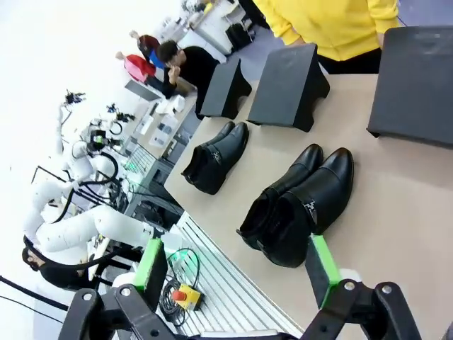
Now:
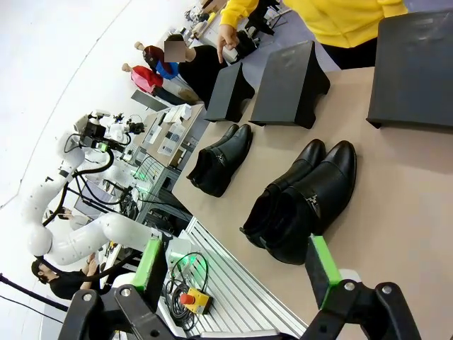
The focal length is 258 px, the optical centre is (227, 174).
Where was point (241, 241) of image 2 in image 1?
[237, 242]
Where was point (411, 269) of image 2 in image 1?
[403, 278]
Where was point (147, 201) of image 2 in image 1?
[137, 193]
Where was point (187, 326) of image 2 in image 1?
[178, 322]
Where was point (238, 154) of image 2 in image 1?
[233, 152]
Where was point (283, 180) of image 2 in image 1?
[280, 184]
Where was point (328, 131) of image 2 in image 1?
[326, 136]
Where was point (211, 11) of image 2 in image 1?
[208, 2]
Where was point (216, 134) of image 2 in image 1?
[212, 131]
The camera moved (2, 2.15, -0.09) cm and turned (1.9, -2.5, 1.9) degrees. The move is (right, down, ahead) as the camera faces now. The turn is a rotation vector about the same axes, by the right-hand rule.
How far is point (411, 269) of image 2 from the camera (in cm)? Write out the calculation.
In image 1: (403, 278)
Lens distortion: too large to triangulate
Depth by eye: about 29.7 cm
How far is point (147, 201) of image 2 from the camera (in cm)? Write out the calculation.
In image 1: (137, 193)
Lens distortion: small
With the camera's turn undone = (137, 193) rotated by (-1.9, 2.5, -1.9) degrees = (150, 204)
Shift in x = 150 - 147 = 3 px, too small to triangulate
Depth by eye: about 206.4 cm
